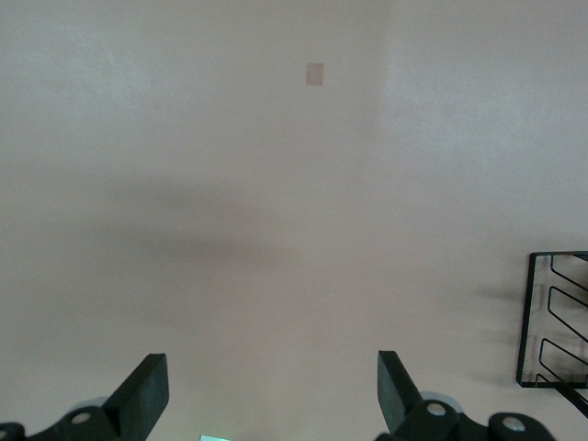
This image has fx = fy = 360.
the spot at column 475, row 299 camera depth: 21.9 inches
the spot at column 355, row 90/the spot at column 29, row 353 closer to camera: the spot at column 355, row 90
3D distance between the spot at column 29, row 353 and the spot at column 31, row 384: 2.5 inches
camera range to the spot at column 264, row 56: 19.5 inches
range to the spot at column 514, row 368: 22.7 inches
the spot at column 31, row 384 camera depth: 25.1 inches
